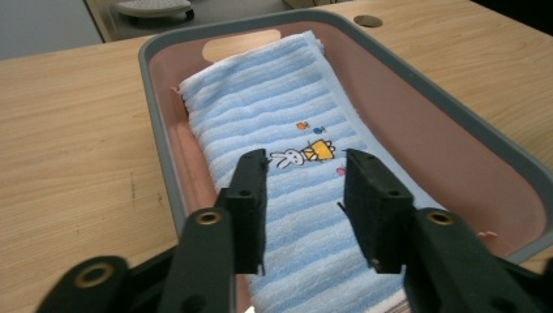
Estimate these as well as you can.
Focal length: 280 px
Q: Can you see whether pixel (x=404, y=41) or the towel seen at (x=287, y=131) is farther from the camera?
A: Pixel (x=404, y=41).
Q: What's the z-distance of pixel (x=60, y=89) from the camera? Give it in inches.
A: 13 inches.
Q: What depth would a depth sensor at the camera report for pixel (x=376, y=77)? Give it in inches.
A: 10 inches.
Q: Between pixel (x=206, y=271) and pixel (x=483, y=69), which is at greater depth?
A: Pixel (x=483, y=69).
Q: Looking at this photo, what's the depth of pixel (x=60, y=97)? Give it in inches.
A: 13 inches.
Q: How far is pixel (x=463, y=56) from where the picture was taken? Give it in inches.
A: 16 inches.
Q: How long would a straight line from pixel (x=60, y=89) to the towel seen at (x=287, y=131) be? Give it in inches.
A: 11 inches.
